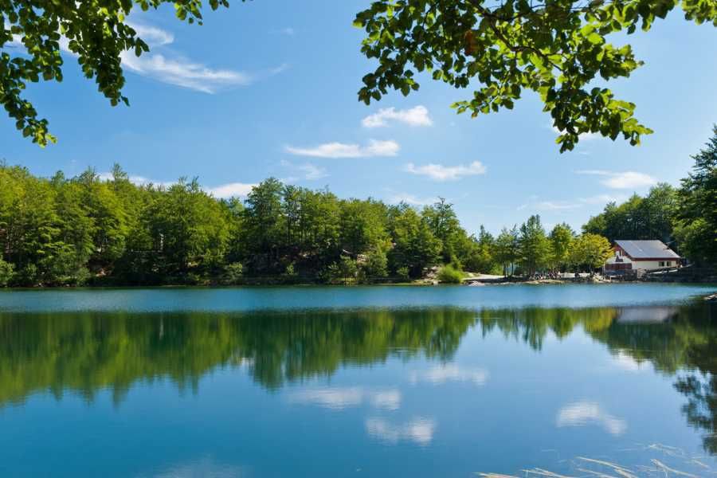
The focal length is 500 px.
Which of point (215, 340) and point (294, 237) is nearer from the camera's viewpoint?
point (215, 340)

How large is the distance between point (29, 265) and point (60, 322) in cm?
3309

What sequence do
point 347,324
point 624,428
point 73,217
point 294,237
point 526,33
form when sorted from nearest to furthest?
1. point 526,33
2. point 624,428
3. point 347,324
4. point 73,217
5. point 294,237

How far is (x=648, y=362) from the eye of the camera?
1291 centimetres

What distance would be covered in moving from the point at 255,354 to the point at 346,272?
137ft

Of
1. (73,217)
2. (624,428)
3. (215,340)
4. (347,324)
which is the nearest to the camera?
(624,428)

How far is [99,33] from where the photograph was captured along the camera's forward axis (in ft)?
13.2

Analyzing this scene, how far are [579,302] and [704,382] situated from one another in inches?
861

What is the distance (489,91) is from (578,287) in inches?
1919

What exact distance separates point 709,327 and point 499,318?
787 cm

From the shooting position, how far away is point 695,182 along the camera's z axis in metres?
35.5

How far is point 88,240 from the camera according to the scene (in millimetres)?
52906

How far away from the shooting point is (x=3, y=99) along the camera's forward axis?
173 inches

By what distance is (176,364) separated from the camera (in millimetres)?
13328

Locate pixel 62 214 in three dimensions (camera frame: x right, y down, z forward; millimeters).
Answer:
(-31302, -2570, 53312)

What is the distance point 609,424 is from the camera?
810cm

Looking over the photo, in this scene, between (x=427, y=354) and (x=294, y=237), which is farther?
(x=294, y=237)

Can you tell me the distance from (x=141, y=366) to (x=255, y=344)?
13.1 feet

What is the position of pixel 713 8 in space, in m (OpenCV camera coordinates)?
(2.03, -1.32, 2.89)

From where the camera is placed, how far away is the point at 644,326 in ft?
64.0

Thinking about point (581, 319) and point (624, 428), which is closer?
point (624, 428)

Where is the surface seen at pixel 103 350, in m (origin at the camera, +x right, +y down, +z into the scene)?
(-7.73, 3.38, 15.31)

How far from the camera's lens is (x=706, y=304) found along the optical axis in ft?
90.3
